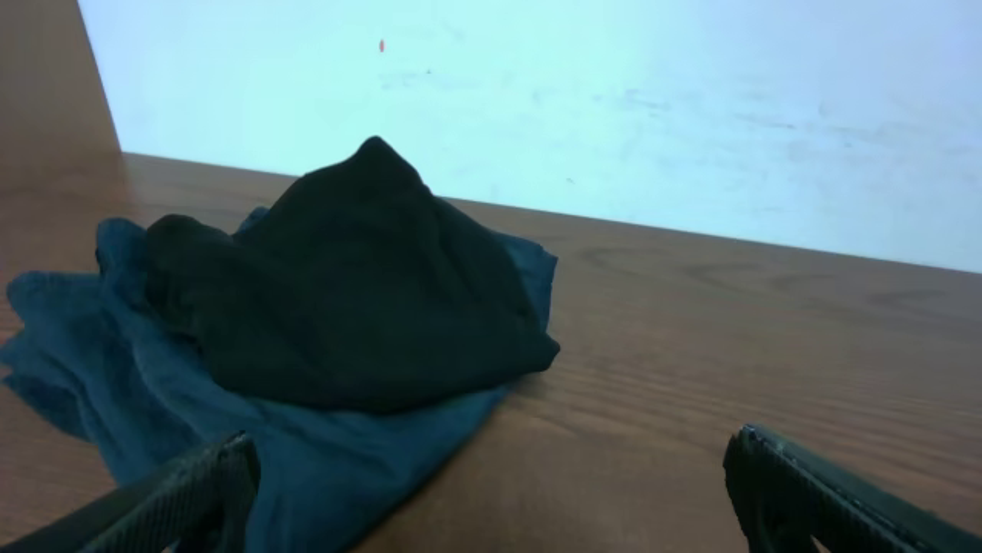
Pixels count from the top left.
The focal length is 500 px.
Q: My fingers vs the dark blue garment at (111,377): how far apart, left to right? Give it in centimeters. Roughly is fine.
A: 19 centimeters to the left
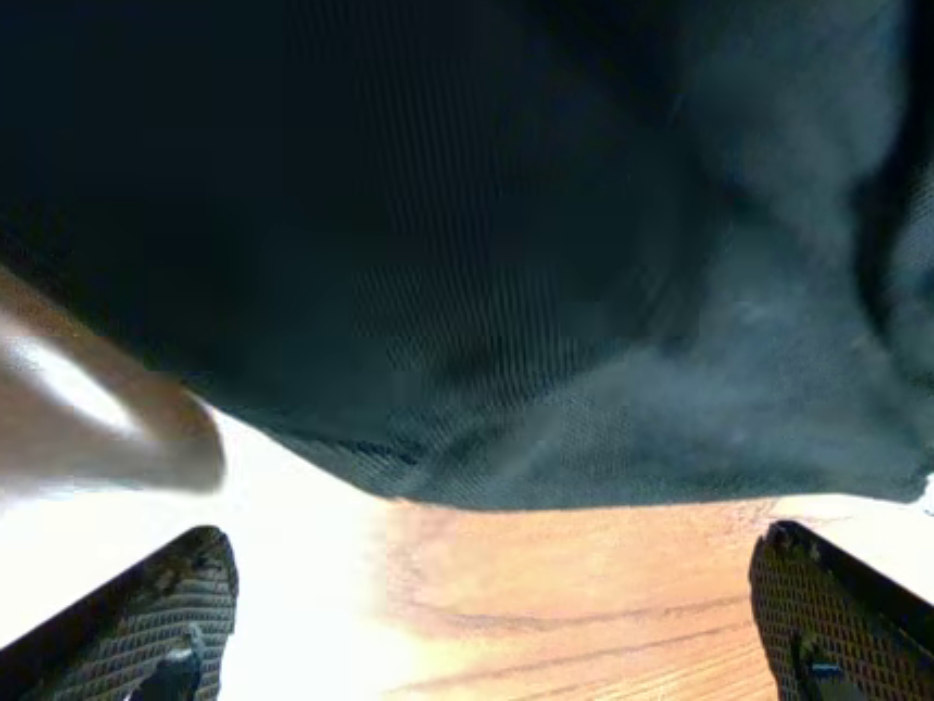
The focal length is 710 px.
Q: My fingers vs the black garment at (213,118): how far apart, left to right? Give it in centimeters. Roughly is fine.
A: 3 centimeters to the left
